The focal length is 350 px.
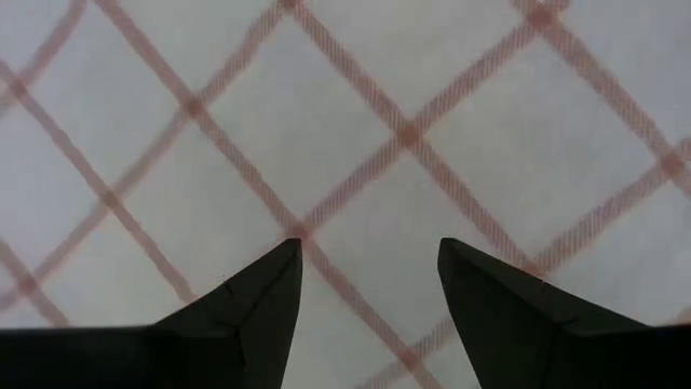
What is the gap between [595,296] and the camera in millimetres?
129

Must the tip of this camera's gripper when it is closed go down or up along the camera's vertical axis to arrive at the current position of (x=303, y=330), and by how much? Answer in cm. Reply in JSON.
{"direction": "down", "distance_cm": 3.8}

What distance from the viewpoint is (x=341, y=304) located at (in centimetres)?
14.5

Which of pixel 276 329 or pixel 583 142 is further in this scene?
pixel 583 142

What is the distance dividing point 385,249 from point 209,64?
0.11 meters

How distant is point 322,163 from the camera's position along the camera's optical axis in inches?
5.60

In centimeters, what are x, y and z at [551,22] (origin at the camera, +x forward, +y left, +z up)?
(12.5, -7.4, 6.2)

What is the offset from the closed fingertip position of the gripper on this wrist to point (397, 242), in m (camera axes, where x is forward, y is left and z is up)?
(0.031, -0.010, 0.000)

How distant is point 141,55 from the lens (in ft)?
0.49

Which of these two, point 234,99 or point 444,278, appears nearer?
point 444,278

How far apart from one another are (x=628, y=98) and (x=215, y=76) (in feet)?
0.52

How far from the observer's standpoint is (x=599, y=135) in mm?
125

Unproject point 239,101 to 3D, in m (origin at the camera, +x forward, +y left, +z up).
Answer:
(0.145, 0.044, 0.040)

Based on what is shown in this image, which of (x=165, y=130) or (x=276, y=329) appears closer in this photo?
(x=276, y=329)

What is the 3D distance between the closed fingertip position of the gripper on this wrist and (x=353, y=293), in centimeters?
4.2

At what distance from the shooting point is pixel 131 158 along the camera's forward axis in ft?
0.51

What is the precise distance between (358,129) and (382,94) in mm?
16

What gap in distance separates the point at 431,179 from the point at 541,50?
0.06 meters

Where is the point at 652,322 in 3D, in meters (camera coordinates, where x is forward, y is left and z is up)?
(0.126, -0.112, -0.046)

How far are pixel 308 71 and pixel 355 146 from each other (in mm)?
35

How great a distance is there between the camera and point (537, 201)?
130 mm

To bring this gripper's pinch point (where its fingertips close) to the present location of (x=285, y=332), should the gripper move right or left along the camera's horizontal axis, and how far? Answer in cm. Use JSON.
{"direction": "left", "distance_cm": 2.5}

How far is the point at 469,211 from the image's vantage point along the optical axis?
0.14 m

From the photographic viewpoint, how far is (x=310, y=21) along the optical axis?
0.14 metres
